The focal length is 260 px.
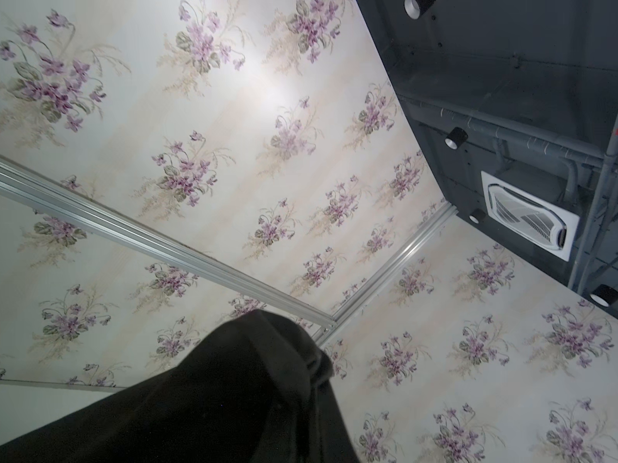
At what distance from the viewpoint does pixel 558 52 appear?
7.135 ft

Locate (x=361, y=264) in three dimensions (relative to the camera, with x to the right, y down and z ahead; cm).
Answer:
(17.3, 10.0, 86.6)

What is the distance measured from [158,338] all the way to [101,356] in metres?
0.116

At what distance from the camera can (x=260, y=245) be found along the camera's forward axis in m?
0.667

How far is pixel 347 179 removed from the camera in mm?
679

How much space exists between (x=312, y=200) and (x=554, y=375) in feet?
2.203

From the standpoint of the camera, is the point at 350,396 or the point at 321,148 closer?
the point at 321,148

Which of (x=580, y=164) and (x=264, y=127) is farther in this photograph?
(x=580, y=164)

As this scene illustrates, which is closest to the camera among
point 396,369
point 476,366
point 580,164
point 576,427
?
point 576,427

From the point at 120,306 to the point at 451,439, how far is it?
84.2 cm

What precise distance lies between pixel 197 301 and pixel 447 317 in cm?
70.0

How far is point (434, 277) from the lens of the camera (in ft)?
2.732

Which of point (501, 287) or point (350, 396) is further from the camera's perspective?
point (350, 396)

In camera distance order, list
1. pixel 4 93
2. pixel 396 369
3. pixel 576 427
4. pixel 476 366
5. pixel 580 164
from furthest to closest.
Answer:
pixel 580 164 > pixel 396 369 > pixel 476 366 > pixel 576 427 > pixel 4 93

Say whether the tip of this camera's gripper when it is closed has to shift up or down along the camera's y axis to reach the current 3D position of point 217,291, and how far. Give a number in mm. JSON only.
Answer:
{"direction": "down", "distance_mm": 98}

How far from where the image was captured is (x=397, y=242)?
87.9 cm

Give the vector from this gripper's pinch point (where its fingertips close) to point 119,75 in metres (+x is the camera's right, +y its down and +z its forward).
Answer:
(-0.289, -0.274, 0.297)

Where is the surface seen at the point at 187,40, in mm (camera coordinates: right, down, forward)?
(-192, -283, 405)

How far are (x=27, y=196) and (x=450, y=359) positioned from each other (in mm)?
970

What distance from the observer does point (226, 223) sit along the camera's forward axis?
1.959ft

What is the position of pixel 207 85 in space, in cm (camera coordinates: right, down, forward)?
(-17.7, -23.8, 44.7)

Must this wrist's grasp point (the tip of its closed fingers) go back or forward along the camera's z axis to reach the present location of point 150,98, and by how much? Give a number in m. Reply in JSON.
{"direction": "forward", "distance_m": 0.327}

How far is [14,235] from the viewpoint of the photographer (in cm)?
43.0

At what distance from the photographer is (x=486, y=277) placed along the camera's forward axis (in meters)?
0.755

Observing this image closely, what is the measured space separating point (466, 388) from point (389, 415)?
0.221m

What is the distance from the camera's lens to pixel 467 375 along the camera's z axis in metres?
0.689

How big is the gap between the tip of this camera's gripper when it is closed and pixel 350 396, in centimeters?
86.4
